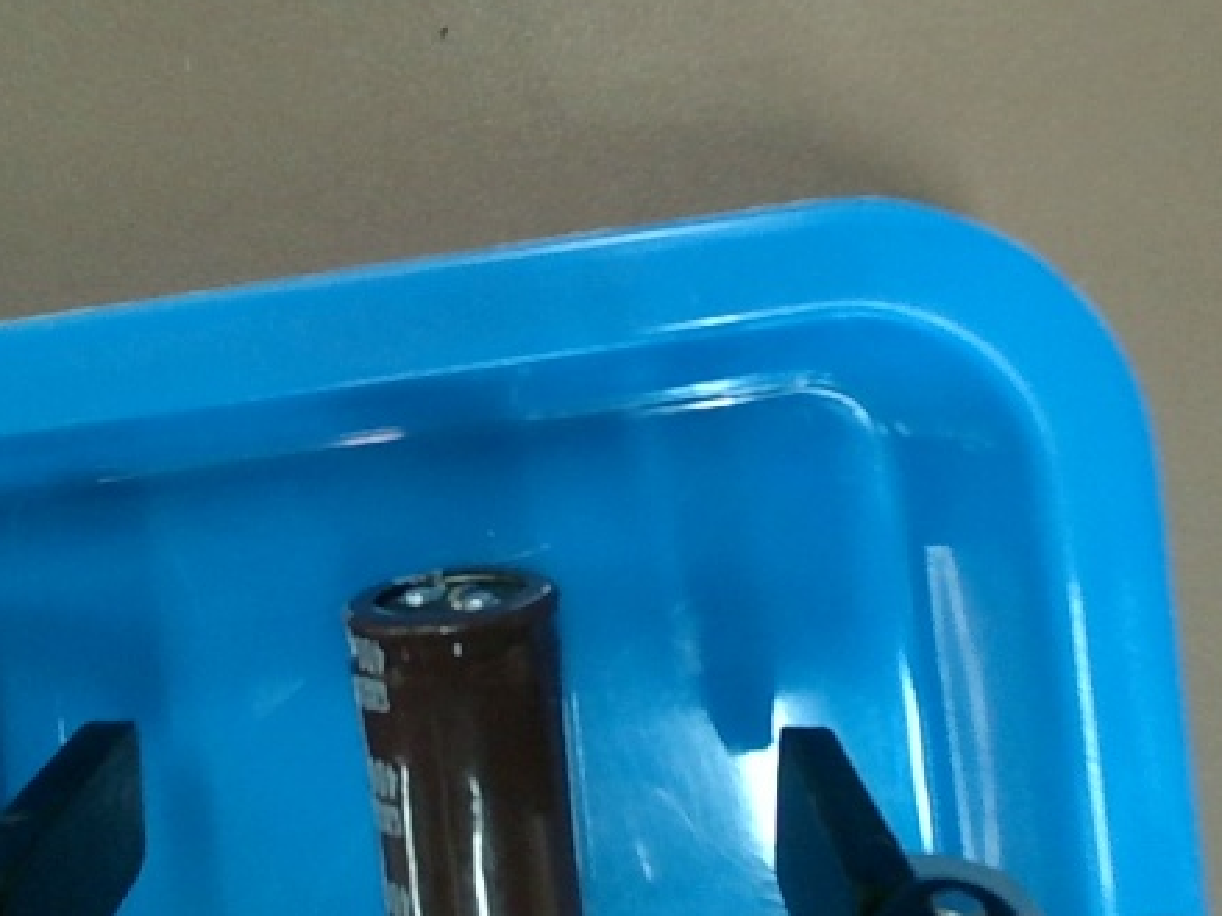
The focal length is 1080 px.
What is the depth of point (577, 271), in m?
0.131
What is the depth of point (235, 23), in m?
0.163
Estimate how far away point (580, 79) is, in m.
0.161
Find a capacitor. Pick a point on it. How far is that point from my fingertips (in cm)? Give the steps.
Where the fingertips would meet: at (458, 784), depth ≈ 16.4 cm
Capacitor: at (469, 797), depth ≈ 13.8 cm
Forward = object depth - fingertip depth = 13.8 - 16.4 = -2.6 cm
Right of the fingertips ≈ 0.3 cm
Down from the fingertips ≈ -0.8 cm
Total distance = sqrt(forward^2 + right^2 + down^2) = sqrt((-2.6)^2 + 0.3^2 + (-0.8)^2) = 2.7 cm
